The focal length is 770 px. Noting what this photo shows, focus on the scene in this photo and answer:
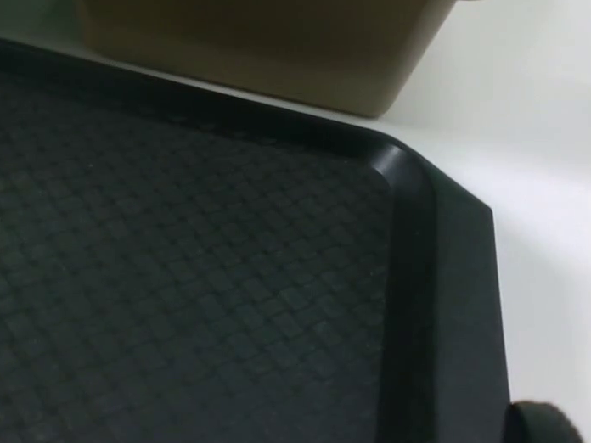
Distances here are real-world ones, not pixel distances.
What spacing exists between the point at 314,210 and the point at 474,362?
0.116 m

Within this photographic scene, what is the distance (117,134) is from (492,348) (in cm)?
19.8

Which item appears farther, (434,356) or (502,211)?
(502,211)

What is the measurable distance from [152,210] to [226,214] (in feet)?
0.102

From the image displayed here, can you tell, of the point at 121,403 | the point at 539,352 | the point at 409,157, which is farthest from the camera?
the point at 409,157

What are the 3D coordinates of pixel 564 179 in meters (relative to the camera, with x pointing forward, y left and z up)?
(0.409, -0.144, 0.023)

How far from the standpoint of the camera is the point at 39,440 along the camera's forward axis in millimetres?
236

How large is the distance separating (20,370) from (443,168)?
0.759 ft

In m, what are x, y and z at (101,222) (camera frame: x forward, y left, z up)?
(0.316, 0.078, -0.001)

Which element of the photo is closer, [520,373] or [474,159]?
[520,373]

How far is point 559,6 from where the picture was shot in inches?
23.73

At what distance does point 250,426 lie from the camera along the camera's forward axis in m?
0.253

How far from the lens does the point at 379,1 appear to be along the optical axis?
0.359 m

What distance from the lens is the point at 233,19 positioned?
383mm

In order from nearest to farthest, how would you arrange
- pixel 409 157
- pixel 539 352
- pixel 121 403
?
pixel 121 403 → pixel 539 352 → pixel 409 157

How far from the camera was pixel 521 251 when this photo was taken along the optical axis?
0.355m

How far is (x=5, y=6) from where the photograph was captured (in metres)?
0.442

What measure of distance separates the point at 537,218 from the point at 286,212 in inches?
5.09

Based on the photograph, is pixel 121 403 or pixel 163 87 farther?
pixel 163 87

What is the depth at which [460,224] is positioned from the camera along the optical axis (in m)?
0.318

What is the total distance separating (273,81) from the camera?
0.413 metres

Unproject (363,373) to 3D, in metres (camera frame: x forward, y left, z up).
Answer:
(0.280, -0.025, -0.056)

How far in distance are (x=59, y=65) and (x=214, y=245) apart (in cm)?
13.3
